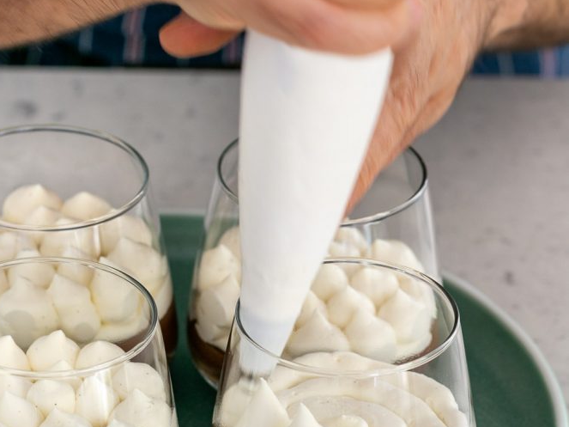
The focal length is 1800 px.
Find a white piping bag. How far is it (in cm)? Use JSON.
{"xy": [297, 174], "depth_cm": 59.6}
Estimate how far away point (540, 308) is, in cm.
87.5
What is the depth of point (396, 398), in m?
0.655
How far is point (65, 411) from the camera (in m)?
0.645
